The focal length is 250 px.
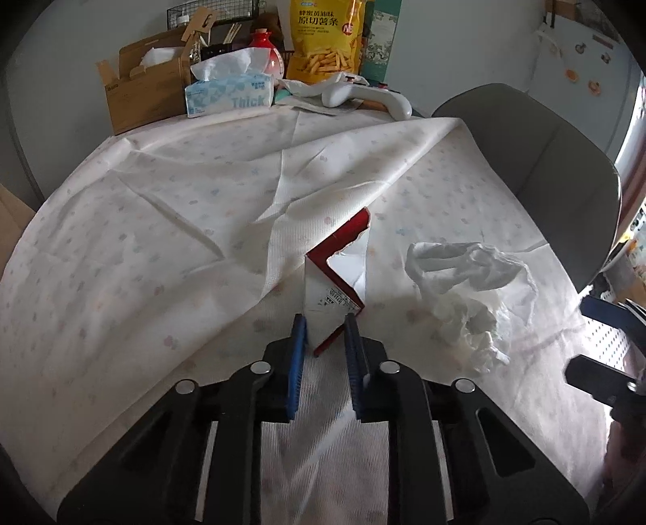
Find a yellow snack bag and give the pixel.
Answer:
[327, 38]

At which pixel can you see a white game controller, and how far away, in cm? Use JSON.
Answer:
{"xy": [363, 94], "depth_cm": 35.1}

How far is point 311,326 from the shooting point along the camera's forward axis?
122mm

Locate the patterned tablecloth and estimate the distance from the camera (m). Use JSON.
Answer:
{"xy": [161, 225], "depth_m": 0.166}

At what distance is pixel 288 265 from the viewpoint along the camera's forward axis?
146 mm

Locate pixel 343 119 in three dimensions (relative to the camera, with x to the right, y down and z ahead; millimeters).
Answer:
(31, -204, 322)

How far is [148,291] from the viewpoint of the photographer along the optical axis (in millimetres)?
130

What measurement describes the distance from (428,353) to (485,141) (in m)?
0.497

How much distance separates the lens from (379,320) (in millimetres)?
137

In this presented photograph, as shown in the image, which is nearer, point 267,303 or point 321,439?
point 321,439

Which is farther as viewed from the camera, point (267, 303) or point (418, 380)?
point (267, 303)

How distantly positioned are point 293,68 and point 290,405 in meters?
0.681

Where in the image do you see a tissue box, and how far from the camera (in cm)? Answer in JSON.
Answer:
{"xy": [227, 94], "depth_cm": 29.4}

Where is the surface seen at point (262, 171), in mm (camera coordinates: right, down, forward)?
(-55, -79, 213)

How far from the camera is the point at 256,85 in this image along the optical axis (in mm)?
295

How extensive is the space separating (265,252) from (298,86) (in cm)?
39.7

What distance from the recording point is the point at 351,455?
0.090m

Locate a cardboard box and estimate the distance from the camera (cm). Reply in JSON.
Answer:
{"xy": [141, 96], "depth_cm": 27.0}

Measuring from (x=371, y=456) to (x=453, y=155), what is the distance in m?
0.360

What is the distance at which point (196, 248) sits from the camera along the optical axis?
0.155 metres

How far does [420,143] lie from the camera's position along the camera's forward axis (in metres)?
0.261

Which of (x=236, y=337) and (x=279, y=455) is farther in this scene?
(x=236, y=337)

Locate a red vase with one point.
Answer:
(262, 42)
